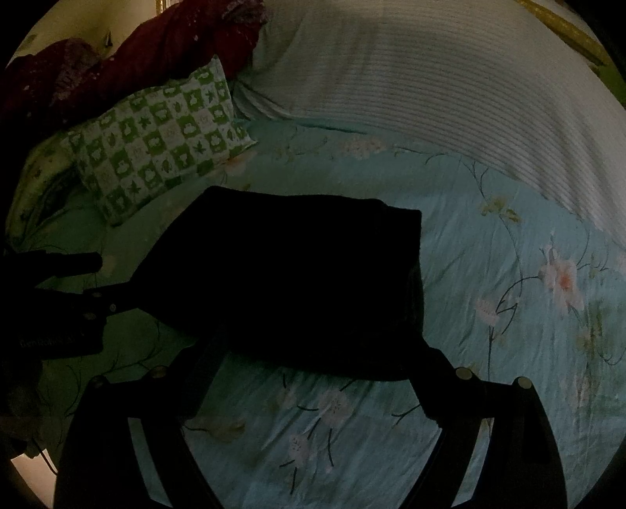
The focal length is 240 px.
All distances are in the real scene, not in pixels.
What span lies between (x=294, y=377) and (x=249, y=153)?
39.1 cm

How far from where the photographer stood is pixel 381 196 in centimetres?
29.4

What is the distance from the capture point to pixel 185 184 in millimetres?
361

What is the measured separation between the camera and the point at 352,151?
35.8 cm

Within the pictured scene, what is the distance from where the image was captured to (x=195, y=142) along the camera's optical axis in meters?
0.363

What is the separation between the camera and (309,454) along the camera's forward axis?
128 millimetres

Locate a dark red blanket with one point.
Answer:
(117,63)

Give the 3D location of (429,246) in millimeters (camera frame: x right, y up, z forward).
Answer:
(129, 14, 243)

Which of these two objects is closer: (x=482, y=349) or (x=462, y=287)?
(x=482, y=349)

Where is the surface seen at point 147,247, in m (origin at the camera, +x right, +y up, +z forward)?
(-0.220, 0.016, 0.270)

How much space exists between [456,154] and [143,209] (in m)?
0.518

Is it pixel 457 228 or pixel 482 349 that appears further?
pixel 457 228

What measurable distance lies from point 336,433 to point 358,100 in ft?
1.519

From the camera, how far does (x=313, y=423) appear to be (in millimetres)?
144

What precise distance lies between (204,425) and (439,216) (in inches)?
12.69

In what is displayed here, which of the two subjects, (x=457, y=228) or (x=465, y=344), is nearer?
(x=465, y=344)

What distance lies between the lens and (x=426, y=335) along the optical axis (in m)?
0.183

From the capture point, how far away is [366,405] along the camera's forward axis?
0.152 meters
